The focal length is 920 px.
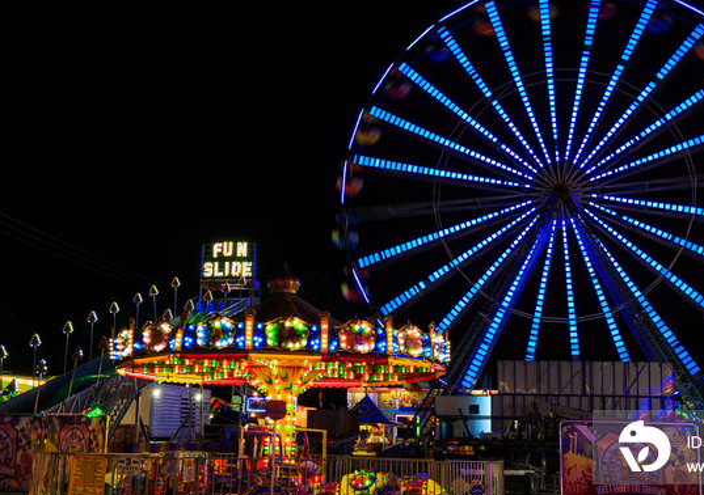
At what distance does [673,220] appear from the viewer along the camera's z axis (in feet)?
87.3

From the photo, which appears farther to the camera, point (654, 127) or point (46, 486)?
point (654, 127)

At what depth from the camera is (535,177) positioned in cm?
2584

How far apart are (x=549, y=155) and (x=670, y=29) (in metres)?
4.61

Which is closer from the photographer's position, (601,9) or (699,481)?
(699,481)

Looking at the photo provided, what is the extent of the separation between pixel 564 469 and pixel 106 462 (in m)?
5.48

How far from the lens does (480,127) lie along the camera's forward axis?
2585cm

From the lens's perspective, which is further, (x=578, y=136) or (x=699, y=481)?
(x=578, y=136)

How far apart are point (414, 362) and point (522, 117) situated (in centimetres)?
1275

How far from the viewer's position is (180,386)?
3324cm

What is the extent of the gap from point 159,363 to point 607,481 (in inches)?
323

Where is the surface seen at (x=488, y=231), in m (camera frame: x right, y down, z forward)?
(3.98, -0.48, 26.73)

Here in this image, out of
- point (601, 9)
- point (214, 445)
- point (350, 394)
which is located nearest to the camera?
point (214, 445)

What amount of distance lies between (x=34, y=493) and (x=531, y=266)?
17302 millimetres

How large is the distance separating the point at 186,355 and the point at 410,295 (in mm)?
11818

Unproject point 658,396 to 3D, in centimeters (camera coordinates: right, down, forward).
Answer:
(982, 477, 2921)

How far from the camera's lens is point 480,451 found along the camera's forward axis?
2348 cm

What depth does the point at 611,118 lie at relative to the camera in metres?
25.3

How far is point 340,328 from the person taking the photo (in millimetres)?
13936

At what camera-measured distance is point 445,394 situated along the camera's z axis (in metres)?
31.3

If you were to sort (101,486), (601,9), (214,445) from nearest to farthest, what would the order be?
1. (101,486)
2. (214,445)
3. (601,9)

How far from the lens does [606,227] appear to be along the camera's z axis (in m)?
25.5

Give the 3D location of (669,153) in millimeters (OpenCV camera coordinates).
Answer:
(8595, -2539, 24646)
